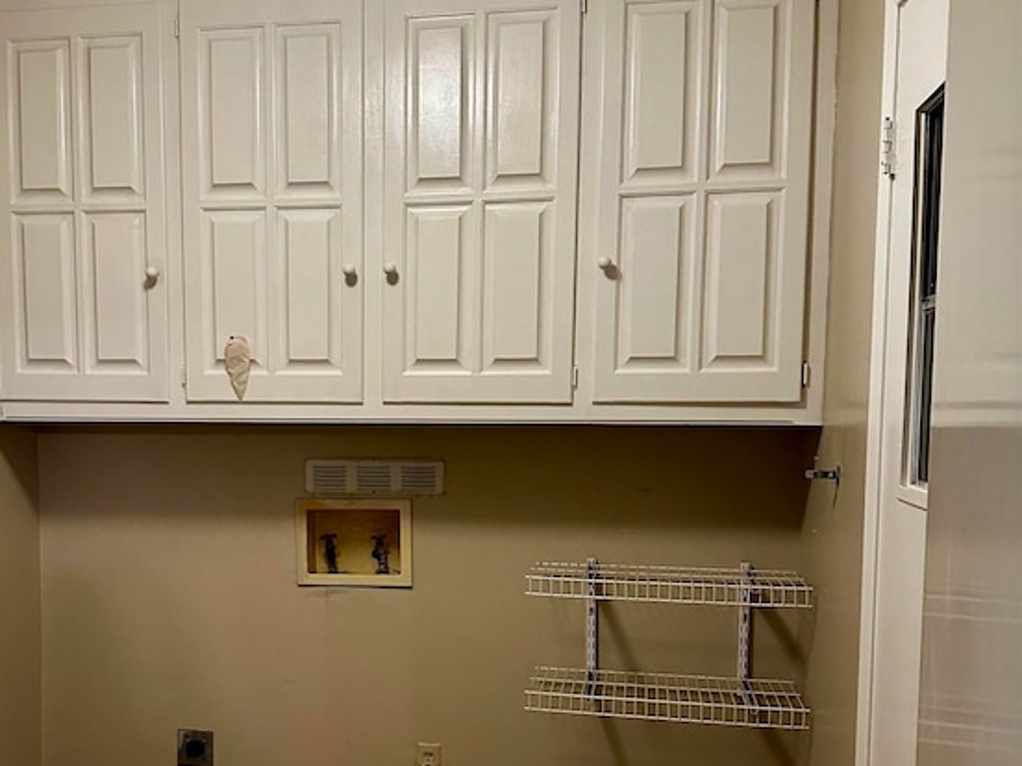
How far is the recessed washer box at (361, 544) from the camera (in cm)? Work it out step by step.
Edge pixels: (297, 543), (411, 543)
Real span ~ 32.6 cm
Span in the image = 411 - 297 = 114 px
Focal length ~ 1070 px
Distance from the camera = focal length * real span / span in the image = 1070 * 32.6 / 114 = 306.0 cm
